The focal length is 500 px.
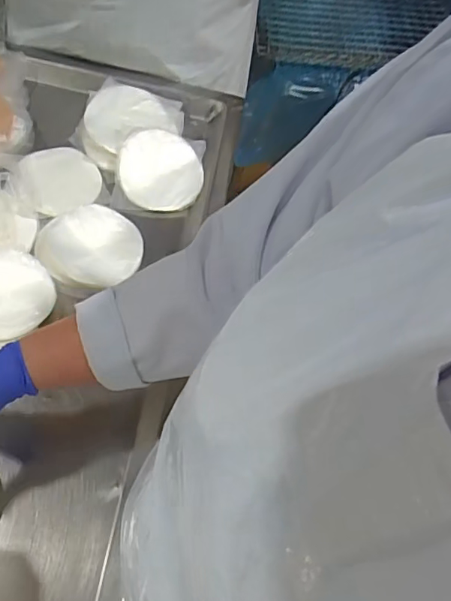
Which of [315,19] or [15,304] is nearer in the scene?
[15,304]

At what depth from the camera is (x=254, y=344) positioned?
23.9 centimetres

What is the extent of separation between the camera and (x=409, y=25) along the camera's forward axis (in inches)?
54.62

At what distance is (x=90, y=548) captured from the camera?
508 mm

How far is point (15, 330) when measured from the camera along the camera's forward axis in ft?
1.818

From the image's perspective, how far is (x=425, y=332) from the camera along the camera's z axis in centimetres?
17.6

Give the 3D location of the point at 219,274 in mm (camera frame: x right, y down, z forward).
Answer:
(-11, -17, 394)

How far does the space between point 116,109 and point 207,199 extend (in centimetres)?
19.5

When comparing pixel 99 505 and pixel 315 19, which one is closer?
pixel 99 505

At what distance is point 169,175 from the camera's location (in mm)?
761

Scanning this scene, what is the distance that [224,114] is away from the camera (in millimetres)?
857

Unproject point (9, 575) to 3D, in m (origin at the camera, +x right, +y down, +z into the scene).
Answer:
(-0.225, 0.288, 0.459)

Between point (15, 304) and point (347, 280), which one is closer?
point (347, 280)

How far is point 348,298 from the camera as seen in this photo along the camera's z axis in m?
0.214

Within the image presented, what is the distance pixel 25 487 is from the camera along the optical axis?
50.2cm

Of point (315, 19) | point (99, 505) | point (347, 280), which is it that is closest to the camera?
point (347, 280)

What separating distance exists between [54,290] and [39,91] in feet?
1.188

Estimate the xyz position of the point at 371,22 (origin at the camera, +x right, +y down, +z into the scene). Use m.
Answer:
(0.307, -0.644, 1.404)

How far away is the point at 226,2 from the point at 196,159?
24.9 centimetres

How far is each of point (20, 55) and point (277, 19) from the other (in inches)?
27.85

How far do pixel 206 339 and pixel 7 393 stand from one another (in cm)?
17.3

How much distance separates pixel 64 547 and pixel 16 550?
5.3cm

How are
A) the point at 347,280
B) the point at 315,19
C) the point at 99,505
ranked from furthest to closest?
the point at 315,19, the point at 99,505, the point at 347,280
